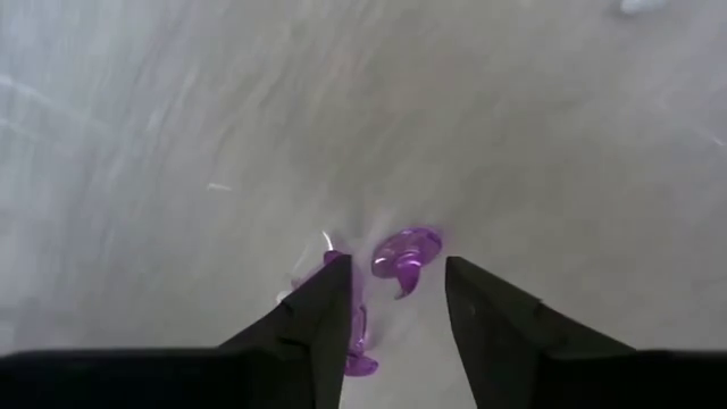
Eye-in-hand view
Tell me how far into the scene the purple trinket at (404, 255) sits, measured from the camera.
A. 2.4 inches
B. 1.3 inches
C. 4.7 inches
C
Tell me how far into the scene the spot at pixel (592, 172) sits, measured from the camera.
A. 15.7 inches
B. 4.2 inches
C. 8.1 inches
B
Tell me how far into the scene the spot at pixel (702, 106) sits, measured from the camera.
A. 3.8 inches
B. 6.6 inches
A
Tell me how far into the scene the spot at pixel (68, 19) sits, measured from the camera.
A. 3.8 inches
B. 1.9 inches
A
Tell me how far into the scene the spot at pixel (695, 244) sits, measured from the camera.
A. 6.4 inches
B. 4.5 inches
B
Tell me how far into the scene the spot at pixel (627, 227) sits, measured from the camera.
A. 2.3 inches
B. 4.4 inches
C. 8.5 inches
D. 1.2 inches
B
